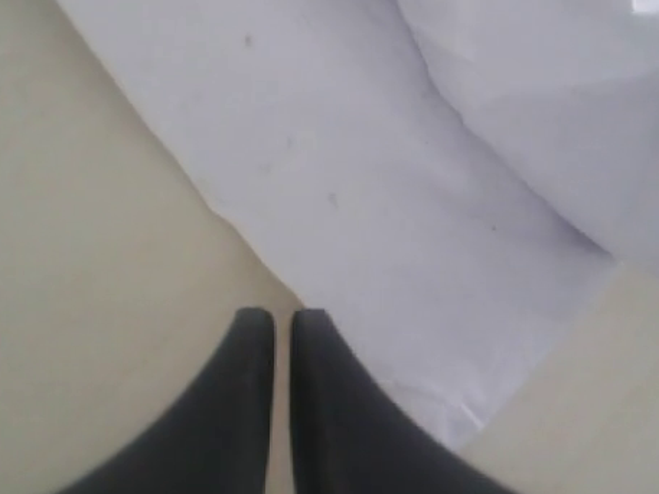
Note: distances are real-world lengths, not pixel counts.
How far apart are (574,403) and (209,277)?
0.171 meters

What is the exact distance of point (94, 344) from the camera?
0.224 metres

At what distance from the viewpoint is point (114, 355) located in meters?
0.227

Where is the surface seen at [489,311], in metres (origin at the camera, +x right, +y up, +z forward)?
(0.064, -0.026, 0.290)

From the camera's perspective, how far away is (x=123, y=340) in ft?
0.749

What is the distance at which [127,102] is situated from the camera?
0.230 m

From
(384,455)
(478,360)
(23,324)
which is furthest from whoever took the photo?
(478,360)

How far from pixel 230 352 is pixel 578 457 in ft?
0.810

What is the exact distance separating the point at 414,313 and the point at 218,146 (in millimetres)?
98

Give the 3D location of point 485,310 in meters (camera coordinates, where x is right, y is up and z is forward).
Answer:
(0.062, -0.025, 0.289)

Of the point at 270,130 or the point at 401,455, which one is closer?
the point at 401,455

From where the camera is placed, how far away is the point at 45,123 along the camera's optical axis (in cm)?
21.9

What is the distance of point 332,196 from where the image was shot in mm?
260

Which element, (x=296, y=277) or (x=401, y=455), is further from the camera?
(x=296, y=277)

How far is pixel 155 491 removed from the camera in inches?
2.74

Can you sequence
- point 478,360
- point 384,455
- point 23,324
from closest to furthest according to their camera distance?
point 384,455, point 23,324, point 478,360

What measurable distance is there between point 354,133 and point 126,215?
8.9 centimetres

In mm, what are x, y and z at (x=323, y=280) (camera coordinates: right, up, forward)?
(-2, -12, 258)

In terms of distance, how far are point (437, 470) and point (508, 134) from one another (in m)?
0.214

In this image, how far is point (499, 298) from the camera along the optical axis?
29.2 centimetres

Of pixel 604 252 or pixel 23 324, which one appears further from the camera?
pixel 604 252

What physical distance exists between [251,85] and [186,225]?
0.055m

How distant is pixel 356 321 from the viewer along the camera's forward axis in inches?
10.37
